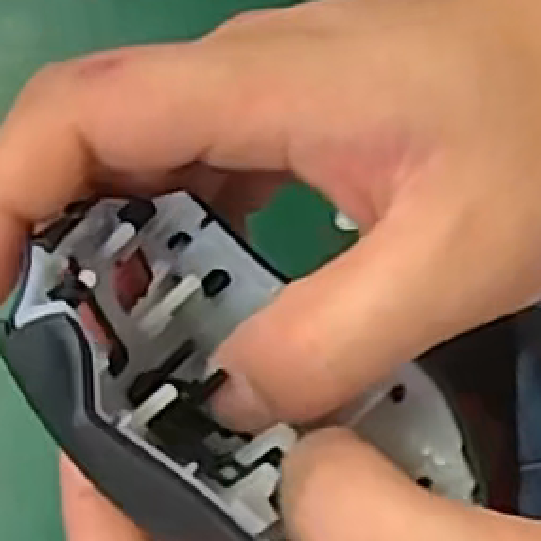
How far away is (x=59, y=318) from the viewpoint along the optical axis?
0.657ft

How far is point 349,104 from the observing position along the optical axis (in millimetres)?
215

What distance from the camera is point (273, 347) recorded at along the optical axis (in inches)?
8.83

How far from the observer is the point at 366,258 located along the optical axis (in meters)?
0.221

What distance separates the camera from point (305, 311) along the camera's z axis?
0.222 metres

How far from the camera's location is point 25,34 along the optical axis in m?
0.394

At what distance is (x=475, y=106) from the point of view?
0.217 metres

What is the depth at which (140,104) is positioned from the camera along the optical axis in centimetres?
21.2

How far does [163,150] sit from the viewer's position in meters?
0.216
